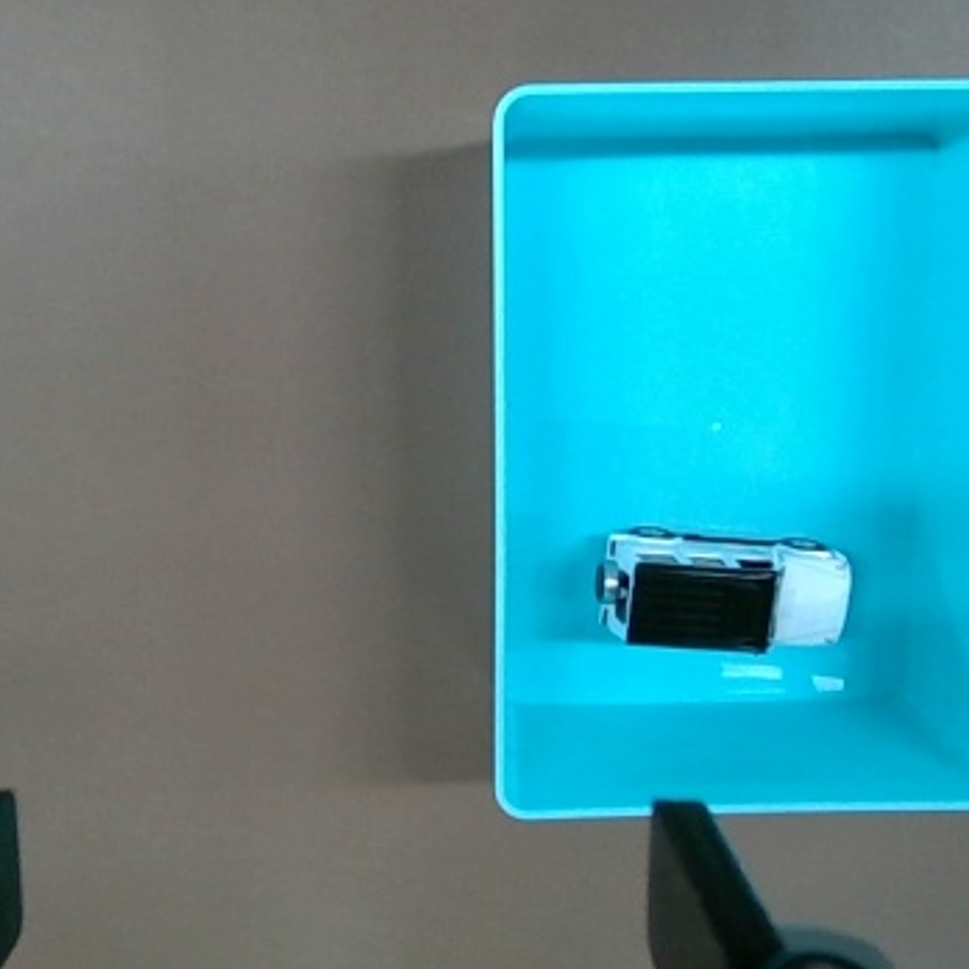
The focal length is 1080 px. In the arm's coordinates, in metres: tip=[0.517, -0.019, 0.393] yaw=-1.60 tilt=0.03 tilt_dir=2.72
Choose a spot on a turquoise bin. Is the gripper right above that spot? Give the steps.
Turquoise bin: pixel (781, 299)
Going straight down, the gripper lands at: (392, 440)
Gap right in the picture ≈ 0.195 m
Gap up in the picture ≈ 0.069 m
Picture right, in the arm's axes = (cos(yaw), sin(yaw)) = (cos(-1.60), sin(-1.60)) = (-0.029, -1.000)
Picture up, in the arm's axes = (-sin(yaw), cos(yaw)) = (1.000, -0.029)
Move = gap right · picture right + gap up · picture up = 0.195 · (-0.029, -1.000) + 0.069 · (1.000, -0.029) = (0.063, -0.197) m
Goal = tip + move = (0.517, -0.019) + (0.063, -0.197) = (0.580, -0.216) m
Length of the move = √(0.063² + (-0.197)²) = 0.207 m
Lined up (within 0.02 m)? 0.207 ≥ 0.02, so no
